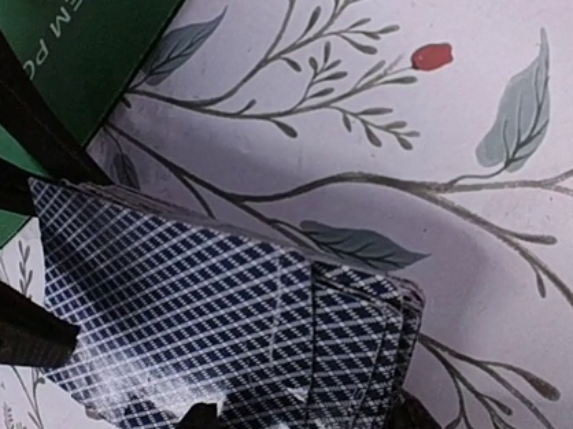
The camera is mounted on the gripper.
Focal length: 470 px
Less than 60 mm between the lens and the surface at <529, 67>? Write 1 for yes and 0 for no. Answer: 0
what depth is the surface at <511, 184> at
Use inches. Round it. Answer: Roughly 3 in
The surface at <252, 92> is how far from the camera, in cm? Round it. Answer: Roughly 11 cm
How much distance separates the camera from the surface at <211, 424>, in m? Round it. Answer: Roughly 0.09 m
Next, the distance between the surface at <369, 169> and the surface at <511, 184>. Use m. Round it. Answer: Roughly 0.03 m
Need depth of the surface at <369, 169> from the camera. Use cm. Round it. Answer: Roughly 10 cm
